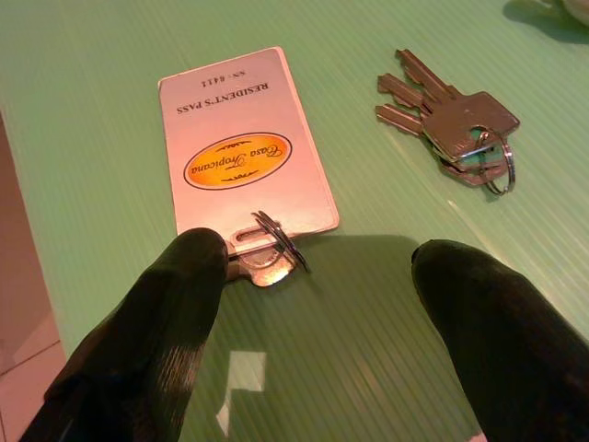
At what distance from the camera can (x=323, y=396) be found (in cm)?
10.6

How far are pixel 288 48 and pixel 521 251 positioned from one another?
0.375 ft

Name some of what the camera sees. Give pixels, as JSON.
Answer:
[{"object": "key ring", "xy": [280, 238]}]

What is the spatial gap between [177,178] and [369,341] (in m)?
0.084

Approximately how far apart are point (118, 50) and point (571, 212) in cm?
18.6

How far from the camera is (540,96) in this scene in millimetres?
131

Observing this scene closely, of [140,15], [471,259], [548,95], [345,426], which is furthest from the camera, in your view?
[140,15]

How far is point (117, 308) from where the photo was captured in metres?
0.069

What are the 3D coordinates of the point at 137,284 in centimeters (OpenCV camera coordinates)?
(-3.1, 1.2, 7.3)

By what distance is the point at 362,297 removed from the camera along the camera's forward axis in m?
0.114

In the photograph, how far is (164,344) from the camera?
0.208 feet

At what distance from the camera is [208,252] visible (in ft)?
0.303

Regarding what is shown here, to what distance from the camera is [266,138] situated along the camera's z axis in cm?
13.2

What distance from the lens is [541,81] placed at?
0.133m

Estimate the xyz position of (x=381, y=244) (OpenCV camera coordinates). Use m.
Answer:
(0.027, 0.007, 0.120)

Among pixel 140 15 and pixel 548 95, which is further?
pixel 140 15

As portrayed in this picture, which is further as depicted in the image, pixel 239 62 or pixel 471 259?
pixel 239 62

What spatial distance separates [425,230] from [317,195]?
3.7 centimetres
